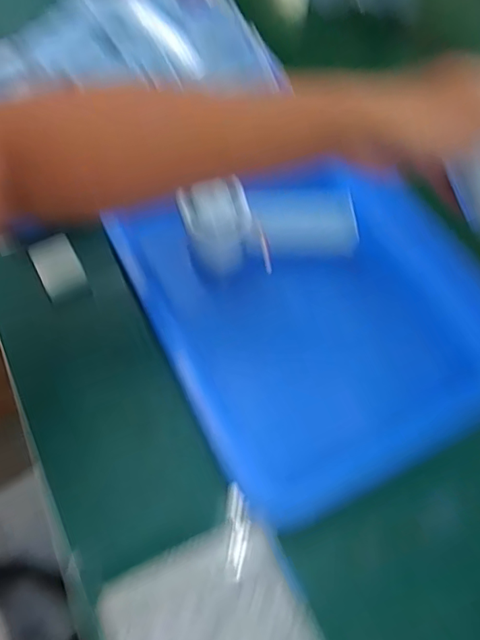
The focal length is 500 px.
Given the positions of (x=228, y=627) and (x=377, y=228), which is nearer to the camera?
(x=228, y=627)

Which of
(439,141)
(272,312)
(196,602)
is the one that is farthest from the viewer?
(272,312)

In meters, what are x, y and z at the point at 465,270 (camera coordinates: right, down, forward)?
(0.193, -0.043, 0.425)

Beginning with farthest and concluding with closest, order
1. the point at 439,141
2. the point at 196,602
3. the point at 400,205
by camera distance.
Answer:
the point at 400,205 → the point at 196,602 → the point at 439,141

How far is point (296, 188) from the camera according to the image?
1.433 feet

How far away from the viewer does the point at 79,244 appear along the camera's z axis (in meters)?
0.46

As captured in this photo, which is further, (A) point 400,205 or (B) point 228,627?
(A) point 400,205

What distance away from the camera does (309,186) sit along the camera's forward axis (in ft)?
1.43

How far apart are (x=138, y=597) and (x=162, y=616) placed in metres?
0.02

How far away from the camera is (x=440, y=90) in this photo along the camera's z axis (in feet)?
0.95

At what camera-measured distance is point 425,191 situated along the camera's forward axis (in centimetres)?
41.4

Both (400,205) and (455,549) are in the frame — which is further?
(400,205)

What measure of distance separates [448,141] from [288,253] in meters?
0.18

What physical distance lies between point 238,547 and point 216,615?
45mm

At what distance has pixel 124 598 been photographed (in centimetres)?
34.6

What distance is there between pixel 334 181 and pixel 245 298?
0.14 metres

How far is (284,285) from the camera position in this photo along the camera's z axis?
47.5cm

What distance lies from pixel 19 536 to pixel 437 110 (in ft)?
1.68

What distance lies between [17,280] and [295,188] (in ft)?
0.93

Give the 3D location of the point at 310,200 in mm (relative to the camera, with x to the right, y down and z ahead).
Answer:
(63, -107, 442)

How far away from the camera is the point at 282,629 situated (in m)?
0.33

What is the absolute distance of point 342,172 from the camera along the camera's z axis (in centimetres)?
42.3

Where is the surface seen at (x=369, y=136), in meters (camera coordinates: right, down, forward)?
(0.080, -0.113, 0.306)
